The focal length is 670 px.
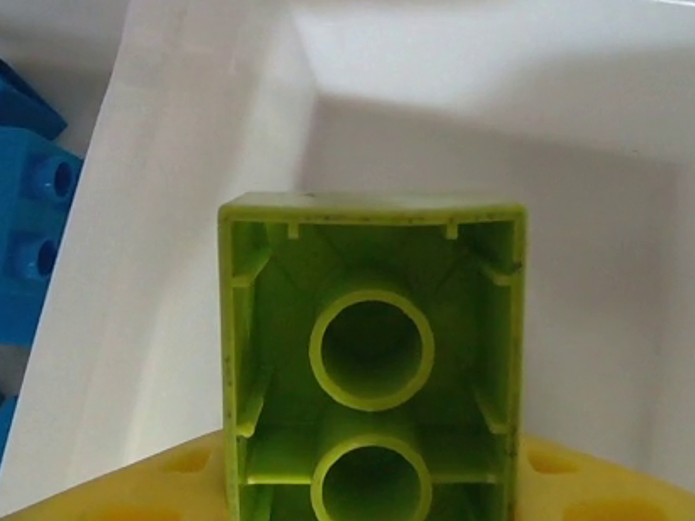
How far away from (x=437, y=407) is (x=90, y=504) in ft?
0.14

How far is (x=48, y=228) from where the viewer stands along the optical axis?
0.13 metres

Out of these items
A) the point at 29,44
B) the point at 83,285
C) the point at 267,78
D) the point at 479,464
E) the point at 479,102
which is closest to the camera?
the point at 479,464

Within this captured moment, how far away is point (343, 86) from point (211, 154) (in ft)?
0.21

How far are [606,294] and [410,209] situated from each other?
12.0cm

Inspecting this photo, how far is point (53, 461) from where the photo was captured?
10.5cm

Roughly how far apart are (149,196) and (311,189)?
0.08m

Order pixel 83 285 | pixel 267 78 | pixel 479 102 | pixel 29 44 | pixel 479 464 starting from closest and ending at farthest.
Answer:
pixel 479 464 → pixel 83 285 → pixel 267 78 → pixel 479 102 → pixel 29 44

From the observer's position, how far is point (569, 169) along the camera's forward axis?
0.579 ft

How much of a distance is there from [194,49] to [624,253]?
0.399 ft

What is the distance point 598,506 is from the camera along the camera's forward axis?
0.07m

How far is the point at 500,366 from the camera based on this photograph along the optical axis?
7.4 centimetres

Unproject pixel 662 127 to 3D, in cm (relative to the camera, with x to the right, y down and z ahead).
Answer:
(7.3, -3.1, 15.1)

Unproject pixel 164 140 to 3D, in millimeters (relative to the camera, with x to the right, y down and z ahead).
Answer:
(-31, -20, 110)

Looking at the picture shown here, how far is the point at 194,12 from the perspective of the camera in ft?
0.37

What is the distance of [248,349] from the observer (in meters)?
0.08

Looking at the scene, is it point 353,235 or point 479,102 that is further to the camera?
point 479,102

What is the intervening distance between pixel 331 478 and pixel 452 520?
16 mm

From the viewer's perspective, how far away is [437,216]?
69 millimetres

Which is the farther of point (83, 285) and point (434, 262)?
point (83, 285)

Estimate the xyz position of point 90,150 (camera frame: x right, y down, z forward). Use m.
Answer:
(-0.044, -0.019, 0.111)

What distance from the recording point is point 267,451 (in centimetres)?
8.1
